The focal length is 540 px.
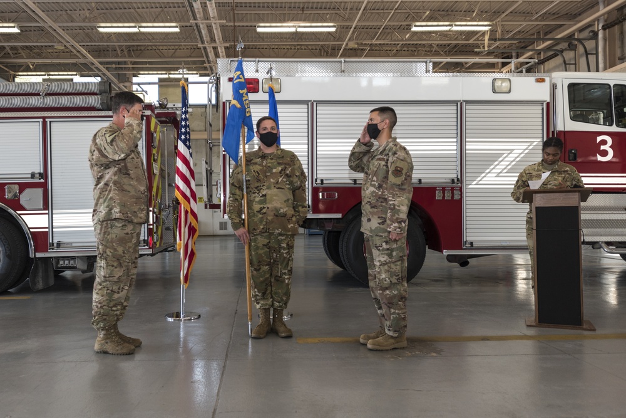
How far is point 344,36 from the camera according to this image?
17938 mm

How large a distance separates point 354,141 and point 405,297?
3253mm

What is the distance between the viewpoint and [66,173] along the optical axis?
23.2 feet

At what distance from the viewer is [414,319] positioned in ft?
17.8

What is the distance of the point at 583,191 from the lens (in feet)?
16.1

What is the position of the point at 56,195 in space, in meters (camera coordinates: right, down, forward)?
(-3.33, -0.18, 7.05)

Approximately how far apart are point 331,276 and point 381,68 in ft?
11.1

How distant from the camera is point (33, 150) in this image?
703cm

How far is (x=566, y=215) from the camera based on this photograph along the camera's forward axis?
4.94 m

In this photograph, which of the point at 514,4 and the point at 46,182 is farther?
the point at 514,4

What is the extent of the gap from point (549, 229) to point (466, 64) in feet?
54.3

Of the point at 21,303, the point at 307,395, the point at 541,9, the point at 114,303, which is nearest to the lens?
the point at 307,395

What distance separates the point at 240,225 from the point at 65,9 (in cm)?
1307

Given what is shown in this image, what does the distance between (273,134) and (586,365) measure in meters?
3.00

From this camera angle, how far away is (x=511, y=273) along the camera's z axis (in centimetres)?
913

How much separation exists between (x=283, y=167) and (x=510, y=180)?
3848 mm

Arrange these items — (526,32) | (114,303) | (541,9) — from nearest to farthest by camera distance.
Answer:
(114,303) → (541,9) → (526,32)

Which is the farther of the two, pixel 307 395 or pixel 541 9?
pixel 541 9

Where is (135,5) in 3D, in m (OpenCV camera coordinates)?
(-4.78, -5.48, 14.65)

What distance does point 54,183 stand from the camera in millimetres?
7059

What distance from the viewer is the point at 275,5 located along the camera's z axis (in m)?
14.9

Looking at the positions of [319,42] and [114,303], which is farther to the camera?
[319,42]

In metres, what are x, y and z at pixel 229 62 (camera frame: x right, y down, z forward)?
(-1.09, -1.91, 7.11)
